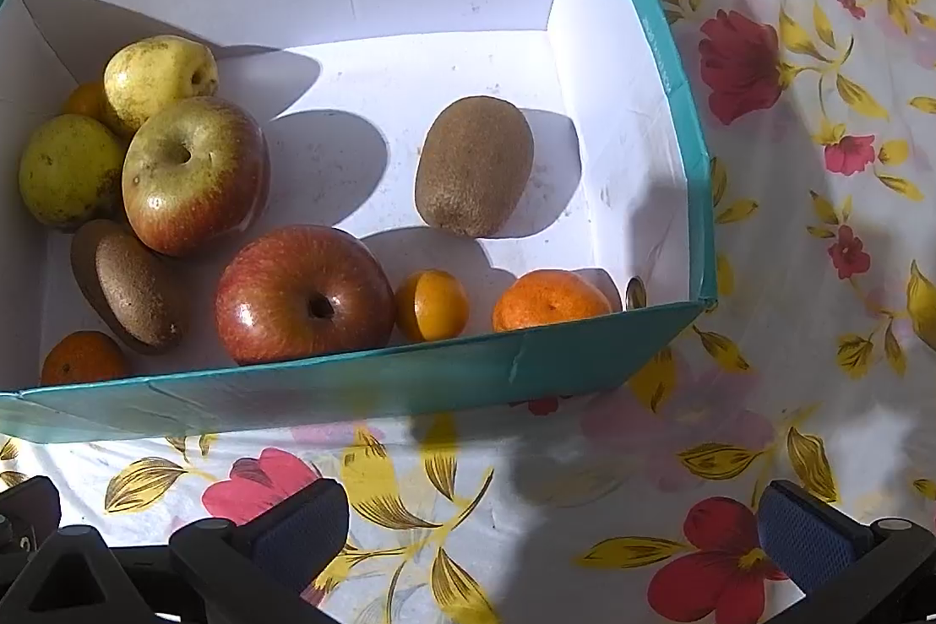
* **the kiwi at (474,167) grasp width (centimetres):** 5
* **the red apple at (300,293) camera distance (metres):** 0.21
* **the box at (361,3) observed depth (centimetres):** 28
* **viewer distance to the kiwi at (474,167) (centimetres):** 25
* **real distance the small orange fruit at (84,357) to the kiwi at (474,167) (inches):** 7
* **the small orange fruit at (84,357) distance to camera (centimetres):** 21
